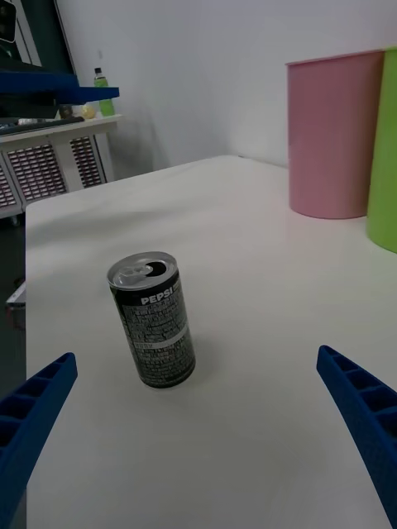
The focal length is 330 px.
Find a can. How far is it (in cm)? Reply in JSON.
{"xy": [155, 321], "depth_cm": 22.9}
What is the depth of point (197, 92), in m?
1.057
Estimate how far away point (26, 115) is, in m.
0.441
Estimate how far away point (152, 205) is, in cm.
68.6
